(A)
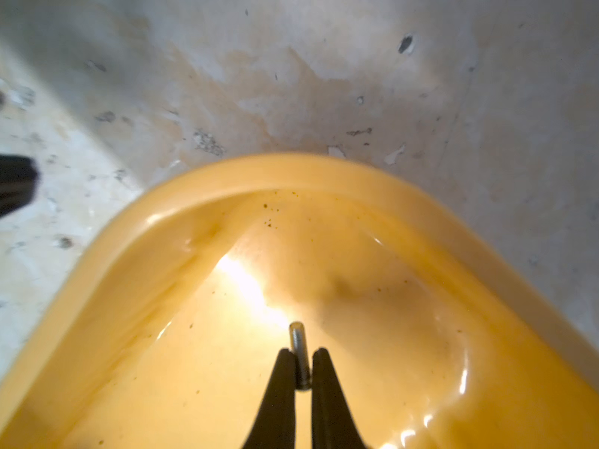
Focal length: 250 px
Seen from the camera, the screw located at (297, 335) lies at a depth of 10.3 cm.
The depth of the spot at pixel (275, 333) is 12.4 cm.
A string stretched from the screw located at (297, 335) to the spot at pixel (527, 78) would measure 12.9 cm.
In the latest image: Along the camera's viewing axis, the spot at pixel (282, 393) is 7.1 cm out.
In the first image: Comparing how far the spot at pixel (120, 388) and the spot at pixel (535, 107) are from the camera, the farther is the spot at pixel (120, 388).
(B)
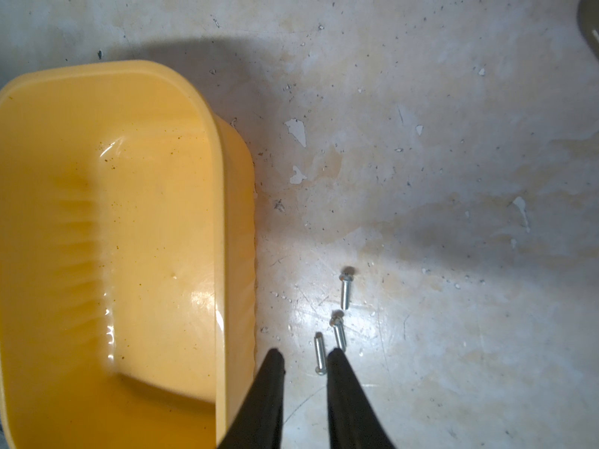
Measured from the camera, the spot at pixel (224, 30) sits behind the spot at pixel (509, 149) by 2.6 cm.
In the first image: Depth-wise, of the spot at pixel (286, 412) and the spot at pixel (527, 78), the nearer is the spot at pixel (286, 412).
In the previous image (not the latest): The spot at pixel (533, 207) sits 11.1 cm from the camera.
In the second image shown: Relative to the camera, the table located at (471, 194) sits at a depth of 15.3 cm.
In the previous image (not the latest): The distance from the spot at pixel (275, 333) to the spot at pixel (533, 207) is 12.6 cm.
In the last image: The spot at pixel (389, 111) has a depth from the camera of 15.8 cm.
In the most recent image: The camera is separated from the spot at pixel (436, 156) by 15.5 cm.
